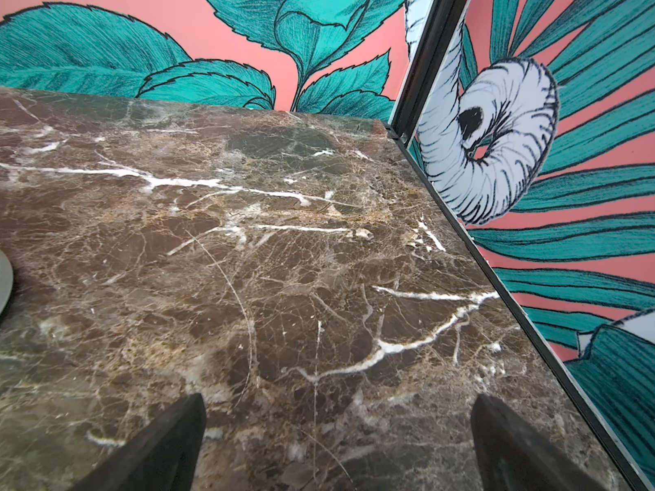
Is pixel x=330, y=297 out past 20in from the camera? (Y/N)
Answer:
N
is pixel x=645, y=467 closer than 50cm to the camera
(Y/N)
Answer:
Y
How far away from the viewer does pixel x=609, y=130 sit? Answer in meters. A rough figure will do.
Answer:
About 0.22m.
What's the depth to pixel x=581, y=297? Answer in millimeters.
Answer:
Approximately 242mm.
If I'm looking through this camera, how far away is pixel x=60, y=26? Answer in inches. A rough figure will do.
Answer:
12in.
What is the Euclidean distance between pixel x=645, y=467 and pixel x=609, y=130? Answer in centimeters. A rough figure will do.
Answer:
~25cm
